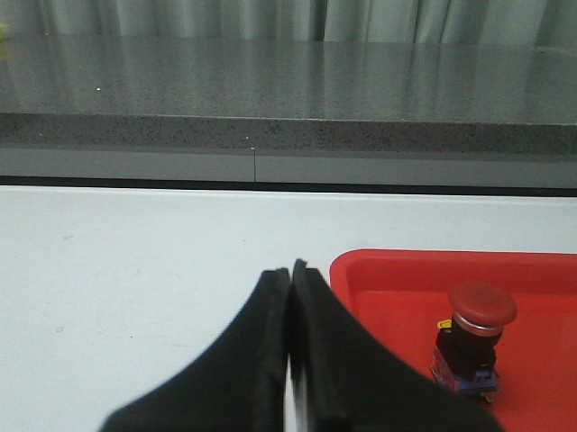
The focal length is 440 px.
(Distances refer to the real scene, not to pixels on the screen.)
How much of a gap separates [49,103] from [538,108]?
62.0 cm

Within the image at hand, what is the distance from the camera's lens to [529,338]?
34.3cm

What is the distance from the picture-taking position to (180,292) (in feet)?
1.281

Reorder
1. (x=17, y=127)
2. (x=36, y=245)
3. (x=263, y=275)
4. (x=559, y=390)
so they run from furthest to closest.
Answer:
(x=17, y=127) → (x=36, y=245) → (x=559, y=390) → (x=263, y=275)

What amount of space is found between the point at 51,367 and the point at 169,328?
0.275 feet

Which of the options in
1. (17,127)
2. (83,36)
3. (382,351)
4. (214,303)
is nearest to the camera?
(382,351)

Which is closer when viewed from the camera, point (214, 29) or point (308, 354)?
point (308, 354)

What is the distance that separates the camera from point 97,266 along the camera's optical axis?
1.384ft

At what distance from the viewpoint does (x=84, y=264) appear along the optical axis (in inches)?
16.71

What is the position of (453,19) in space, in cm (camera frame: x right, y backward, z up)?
(38.0, -102.9, 40.9)

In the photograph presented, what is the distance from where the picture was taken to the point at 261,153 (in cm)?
54.9

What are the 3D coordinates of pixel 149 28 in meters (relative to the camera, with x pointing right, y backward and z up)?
(-0.344, -1.095, 0.413)

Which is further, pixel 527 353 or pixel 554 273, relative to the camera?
pixel 554 273

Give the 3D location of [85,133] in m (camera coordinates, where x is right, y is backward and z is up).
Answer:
(-0.246, -0.536, 0.075)

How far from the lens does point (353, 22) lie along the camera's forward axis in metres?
1.060

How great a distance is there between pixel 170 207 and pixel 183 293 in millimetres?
162

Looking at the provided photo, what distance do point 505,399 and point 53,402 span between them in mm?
296

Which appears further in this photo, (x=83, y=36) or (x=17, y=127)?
(x=83, y=36)

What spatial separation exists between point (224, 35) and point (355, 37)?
0.321 meters

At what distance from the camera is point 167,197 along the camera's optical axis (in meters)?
0.548

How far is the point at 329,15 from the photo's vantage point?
1028mm

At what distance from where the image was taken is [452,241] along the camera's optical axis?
467mm

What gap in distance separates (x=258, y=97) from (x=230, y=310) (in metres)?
0.329
